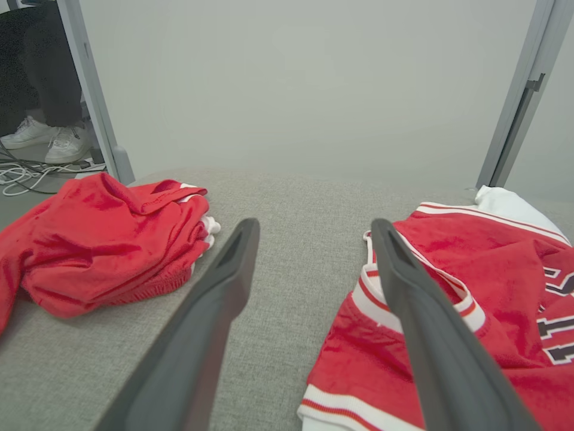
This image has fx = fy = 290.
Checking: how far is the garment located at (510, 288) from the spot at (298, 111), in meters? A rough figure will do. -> Measured point to point, the garment located at (510, 288) and the spot at (298, 111) are 0.58 m apart.
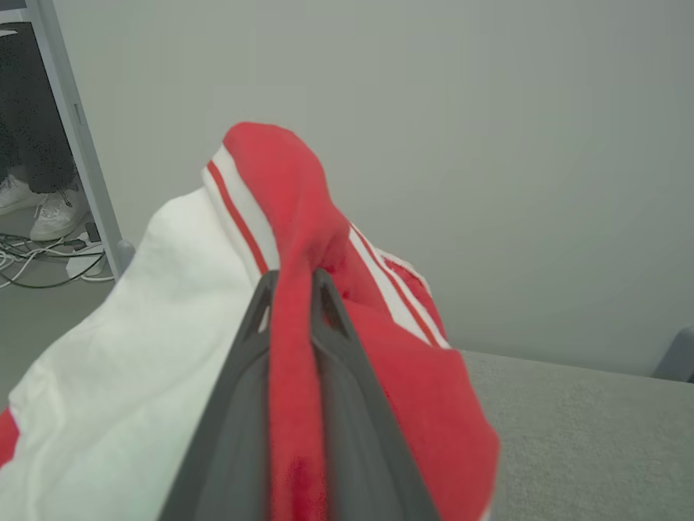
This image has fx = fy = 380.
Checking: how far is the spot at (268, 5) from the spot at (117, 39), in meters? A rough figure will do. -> Measured point to point, the spot at (268, 5) and the spot at (117, 39) are 0.24 m apart.
